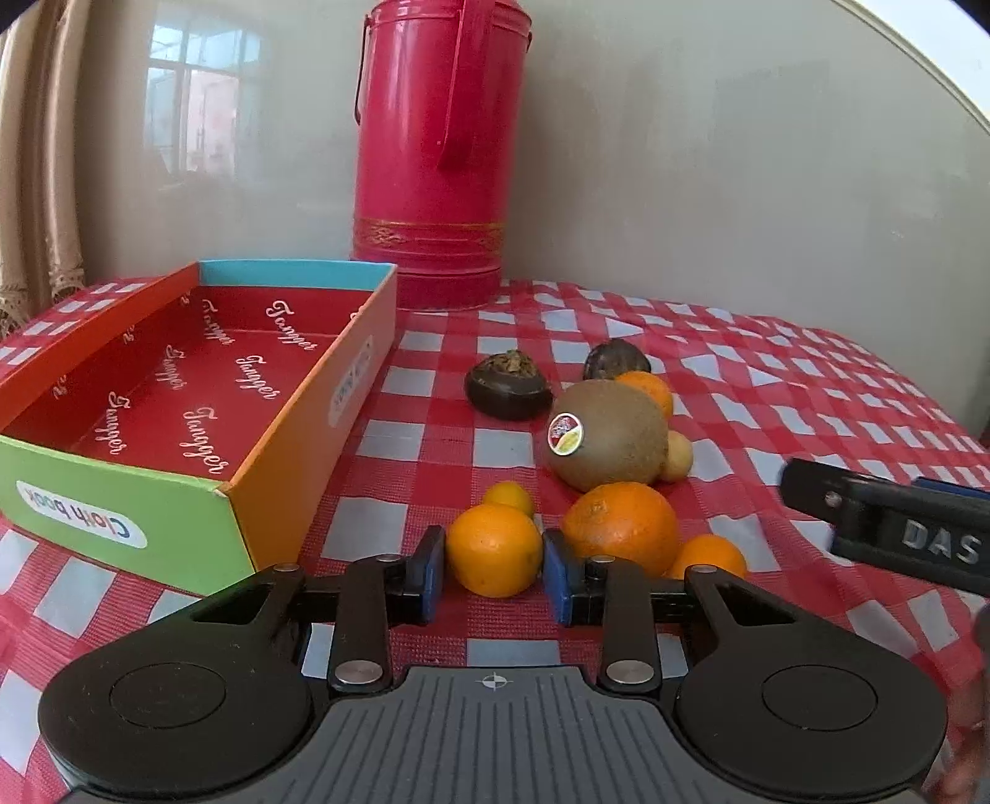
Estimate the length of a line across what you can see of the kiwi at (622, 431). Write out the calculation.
Real size ≈ 5.3 cm
Edge pixels: (547, 440), (667, 426)
Apparent size = √((667 − 547)² + (440 − 426)²) = 121 px
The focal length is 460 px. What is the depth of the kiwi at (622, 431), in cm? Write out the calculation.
Distance = focal length × real size ÷ apparent size = 460 × 5.3 ÷ 121 = 20.1 cm
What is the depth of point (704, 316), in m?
0.479
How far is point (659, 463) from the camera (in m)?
0.191
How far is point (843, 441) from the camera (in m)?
0.272
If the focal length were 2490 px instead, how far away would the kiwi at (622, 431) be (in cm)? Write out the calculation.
Distance = focal length × real size ÷ apparent size = 2490 × 5.3 ÷ 121 = 109.1 cm
